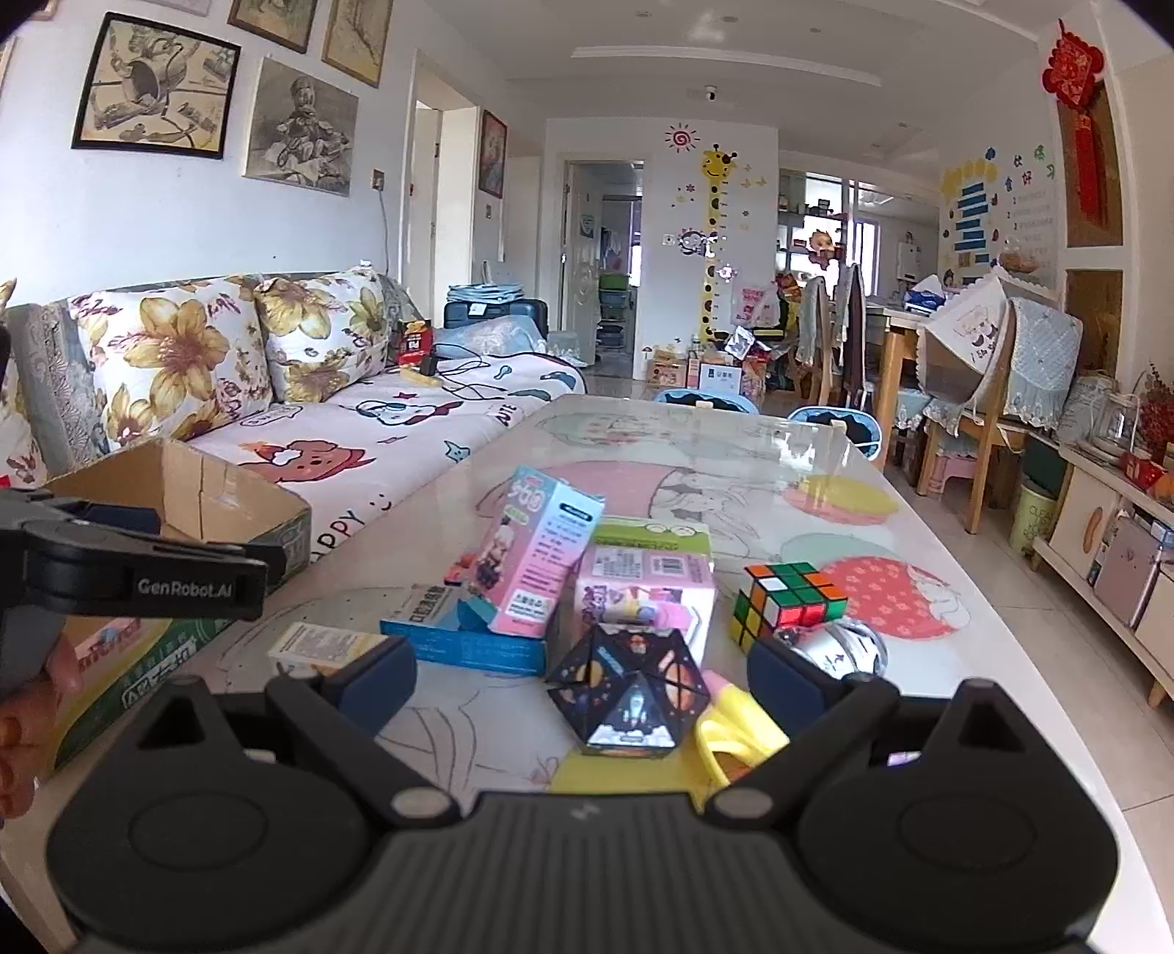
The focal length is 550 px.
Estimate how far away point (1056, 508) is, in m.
1.196
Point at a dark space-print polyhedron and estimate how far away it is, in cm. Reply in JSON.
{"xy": [629, 694], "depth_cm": 19.8}
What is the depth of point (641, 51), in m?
2.164
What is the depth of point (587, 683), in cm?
20.8
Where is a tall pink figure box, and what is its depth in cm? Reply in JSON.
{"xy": [536, 558], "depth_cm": 25.3}
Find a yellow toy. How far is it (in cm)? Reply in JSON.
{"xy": [734, 734], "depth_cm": 21.0}
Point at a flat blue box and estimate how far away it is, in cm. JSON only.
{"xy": [470, 639], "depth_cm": 27.2}
